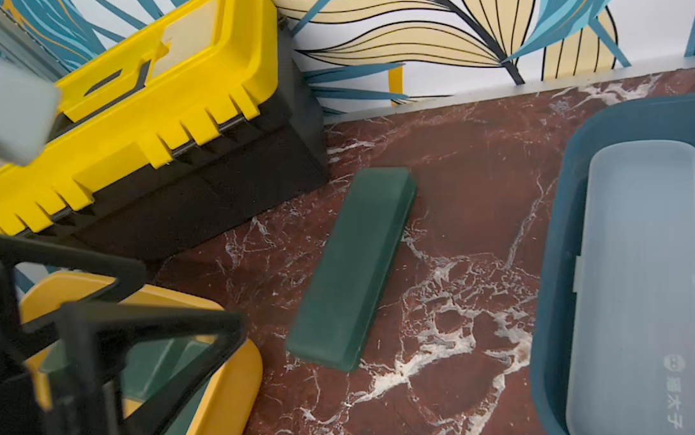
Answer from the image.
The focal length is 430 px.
| the point at (606, 7)-the point at (542, 72) closer to camera | point at (606, 7) |
| camera-to-point at (365, 16) distance (inches) | 20 |
| distance from camera to the point at (113, 391) (inches) | 6 |
